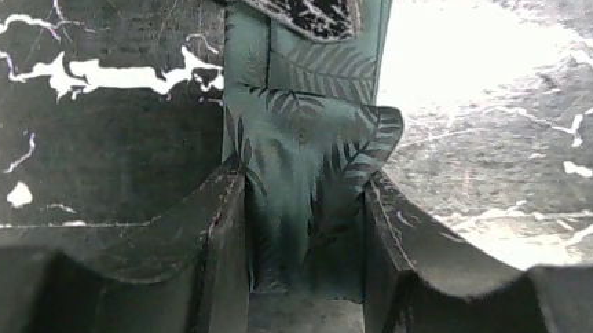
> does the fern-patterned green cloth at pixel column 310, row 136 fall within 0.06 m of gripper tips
Yes.
